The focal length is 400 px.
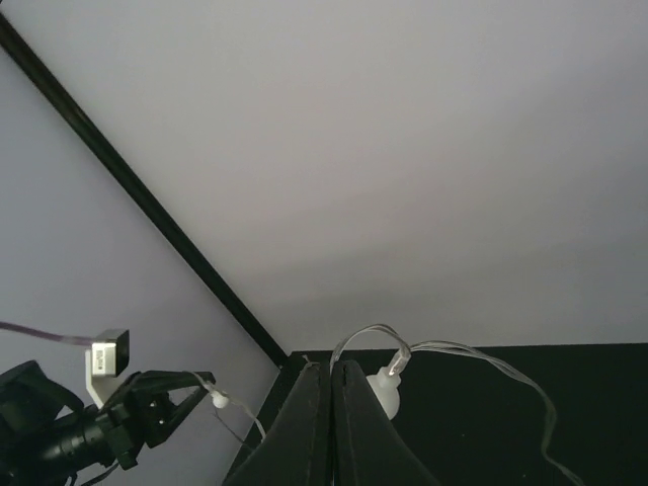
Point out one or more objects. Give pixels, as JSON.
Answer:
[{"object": "bulb", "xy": [385, 391]}]

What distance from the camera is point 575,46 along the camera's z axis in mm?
406

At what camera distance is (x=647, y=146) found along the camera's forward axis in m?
0.44

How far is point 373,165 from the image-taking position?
59.3cm

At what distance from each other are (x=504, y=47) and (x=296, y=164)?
33.5cm

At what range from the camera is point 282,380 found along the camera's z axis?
1.00 meters

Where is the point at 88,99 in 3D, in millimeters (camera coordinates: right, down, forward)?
(-431, -270, 731)

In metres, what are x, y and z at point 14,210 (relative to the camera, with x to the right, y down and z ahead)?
(-0.526, -0.059, 0.675)

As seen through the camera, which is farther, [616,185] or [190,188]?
[190,188]

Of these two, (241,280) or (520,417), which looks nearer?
(520,417)

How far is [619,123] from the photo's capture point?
43.7 centimetres

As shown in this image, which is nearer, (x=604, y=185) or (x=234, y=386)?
(x=604, y=185)

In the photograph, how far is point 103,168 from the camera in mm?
810

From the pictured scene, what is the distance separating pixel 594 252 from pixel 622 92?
0.23m

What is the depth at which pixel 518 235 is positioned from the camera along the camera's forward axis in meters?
0.58

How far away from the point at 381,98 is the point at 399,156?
8.6 cm

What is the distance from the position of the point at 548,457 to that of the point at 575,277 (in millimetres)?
262

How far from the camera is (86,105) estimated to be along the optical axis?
29.30 inches
